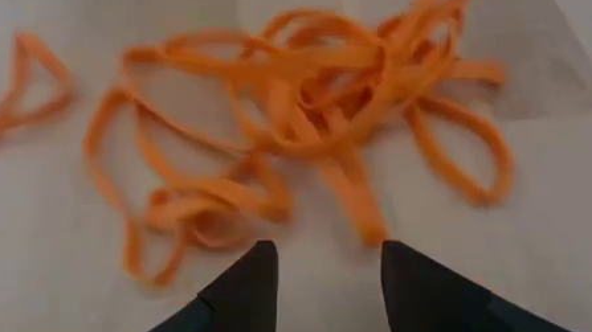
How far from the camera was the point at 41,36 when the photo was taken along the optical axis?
0.186m

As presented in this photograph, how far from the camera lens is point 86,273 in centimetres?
13.0

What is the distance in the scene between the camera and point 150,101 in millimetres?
163

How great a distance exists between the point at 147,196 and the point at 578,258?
134mm

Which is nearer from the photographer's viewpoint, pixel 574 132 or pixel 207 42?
pixel 574 132

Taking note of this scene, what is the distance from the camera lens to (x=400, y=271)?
90 mm

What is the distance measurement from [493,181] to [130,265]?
11.8 centimetres

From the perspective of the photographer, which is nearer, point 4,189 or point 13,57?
point 4,189

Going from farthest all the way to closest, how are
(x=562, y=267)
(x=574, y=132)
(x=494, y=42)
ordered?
(x=494, y=42) → (x=574, y=132) → (x=562, y=267)

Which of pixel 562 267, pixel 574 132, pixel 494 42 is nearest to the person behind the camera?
pixel 562 267

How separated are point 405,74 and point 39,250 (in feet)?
0.433

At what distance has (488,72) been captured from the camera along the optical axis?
0.514ft

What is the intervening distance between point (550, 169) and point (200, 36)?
136 mm

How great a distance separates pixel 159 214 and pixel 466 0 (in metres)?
0.149

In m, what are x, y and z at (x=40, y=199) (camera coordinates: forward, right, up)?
(0.145, -0.087, -0.011)

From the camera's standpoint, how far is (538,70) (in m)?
0.160

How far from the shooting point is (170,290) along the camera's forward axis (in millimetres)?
126

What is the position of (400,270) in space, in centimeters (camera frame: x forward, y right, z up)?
(9.0, 2.2, -2.2)

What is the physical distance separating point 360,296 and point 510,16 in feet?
0.432

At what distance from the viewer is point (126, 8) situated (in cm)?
19.2

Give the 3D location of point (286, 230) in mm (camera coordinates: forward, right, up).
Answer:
(133, -3, -20)

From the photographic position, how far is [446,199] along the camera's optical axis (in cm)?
13.6

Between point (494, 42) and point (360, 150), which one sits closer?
point (360, 150)
